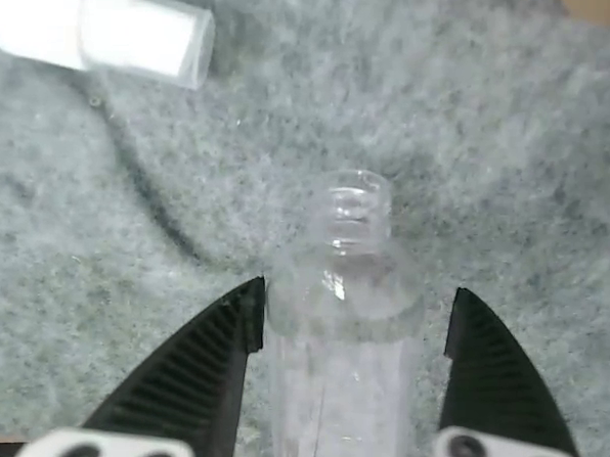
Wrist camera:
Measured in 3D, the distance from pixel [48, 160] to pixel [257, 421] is 115 mm.
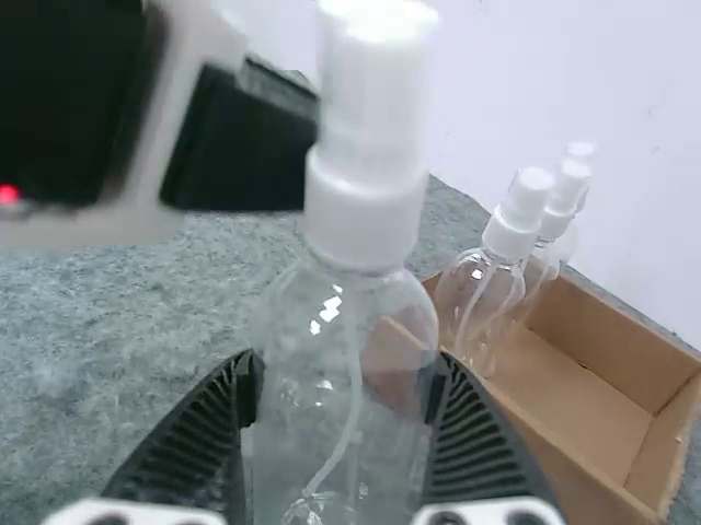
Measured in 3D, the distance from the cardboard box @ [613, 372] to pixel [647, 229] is 188 mm.
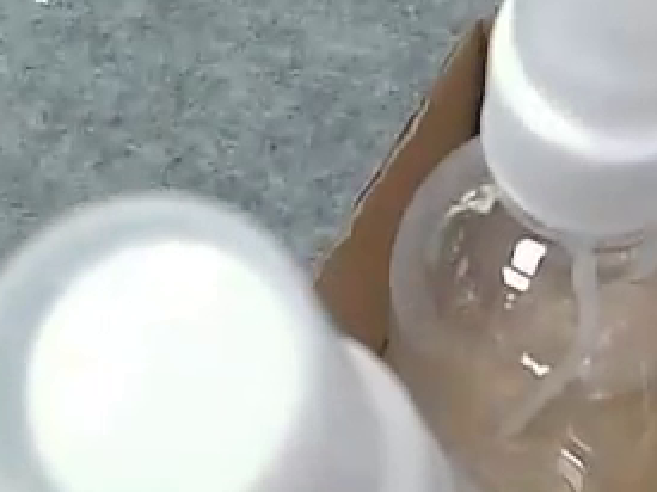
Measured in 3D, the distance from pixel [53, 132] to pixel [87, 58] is 29 mm.
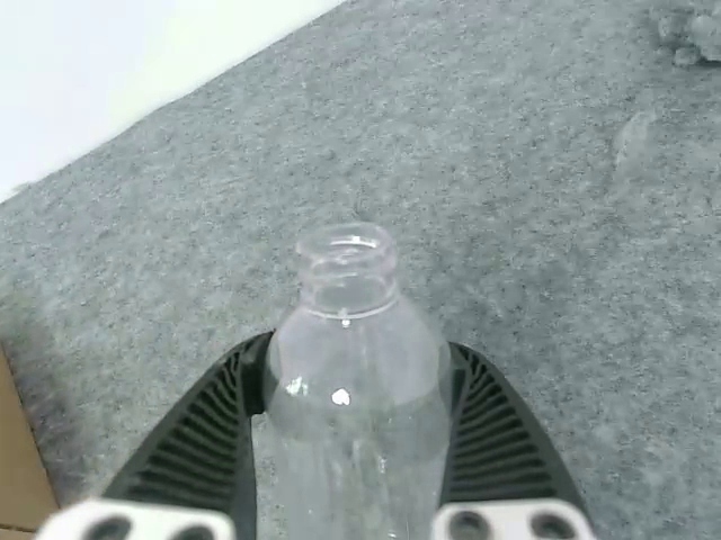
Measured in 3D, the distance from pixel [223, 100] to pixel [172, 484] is 359 mm.
